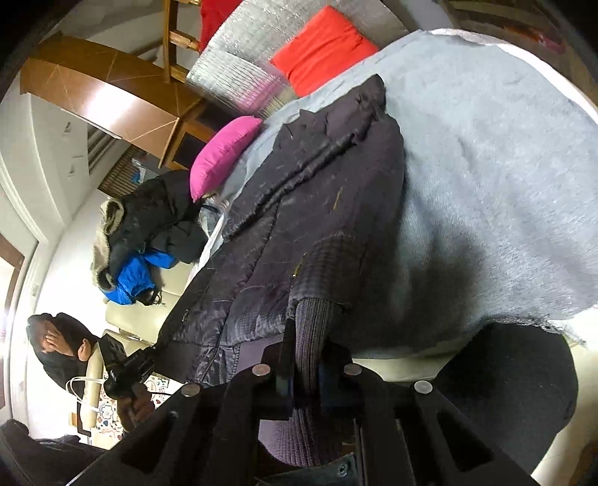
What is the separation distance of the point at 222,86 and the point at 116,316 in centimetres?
133.5

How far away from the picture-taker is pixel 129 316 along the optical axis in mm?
868

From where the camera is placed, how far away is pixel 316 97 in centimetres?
64.4

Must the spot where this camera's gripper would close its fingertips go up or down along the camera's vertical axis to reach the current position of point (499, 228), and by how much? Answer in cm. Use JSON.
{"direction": "up", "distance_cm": 6.6}

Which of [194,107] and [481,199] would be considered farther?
[194,107]

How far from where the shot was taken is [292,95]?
969 mm

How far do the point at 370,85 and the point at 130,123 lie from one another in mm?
1352

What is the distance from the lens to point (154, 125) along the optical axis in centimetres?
91.2

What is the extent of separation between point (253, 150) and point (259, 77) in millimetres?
527

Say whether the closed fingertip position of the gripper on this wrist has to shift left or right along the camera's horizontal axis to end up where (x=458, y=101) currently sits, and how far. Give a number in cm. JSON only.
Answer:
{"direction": "right", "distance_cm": 22.8}

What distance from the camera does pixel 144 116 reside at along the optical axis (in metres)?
0.850

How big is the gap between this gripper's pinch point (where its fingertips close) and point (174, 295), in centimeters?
90.6

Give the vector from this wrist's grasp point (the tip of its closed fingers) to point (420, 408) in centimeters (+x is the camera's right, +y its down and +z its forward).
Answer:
(3.6, 1.0, -7.4)

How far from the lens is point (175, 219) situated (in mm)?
883

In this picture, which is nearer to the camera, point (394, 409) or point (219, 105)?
point (394, 409)

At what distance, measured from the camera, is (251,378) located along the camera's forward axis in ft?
0.245

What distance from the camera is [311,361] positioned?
8.8 centimetres

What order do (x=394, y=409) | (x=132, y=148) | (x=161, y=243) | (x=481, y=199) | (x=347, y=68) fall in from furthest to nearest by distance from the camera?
(x=132, y=148), (x=161, y=243), (x=347, y=68), (x=481, y=199), (x=394, y=409)

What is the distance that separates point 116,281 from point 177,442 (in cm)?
105.8

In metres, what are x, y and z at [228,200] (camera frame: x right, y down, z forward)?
(-0.322, -0.271, 0.944)

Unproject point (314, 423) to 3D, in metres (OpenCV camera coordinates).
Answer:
(0.005, 0.066, 0.078)

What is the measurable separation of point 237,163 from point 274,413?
3.090 ft

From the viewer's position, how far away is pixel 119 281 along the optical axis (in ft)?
2.486

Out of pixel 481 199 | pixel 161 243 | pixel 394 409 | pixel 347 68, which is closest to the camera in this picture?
pixel 394 409

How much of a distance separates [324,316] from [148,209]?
1.002 m

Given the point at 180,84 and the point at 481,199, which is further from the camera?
the point at 180,84

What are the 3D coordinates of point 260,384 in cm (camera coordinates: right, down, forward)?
(-1.5, 4.3, 7.3)
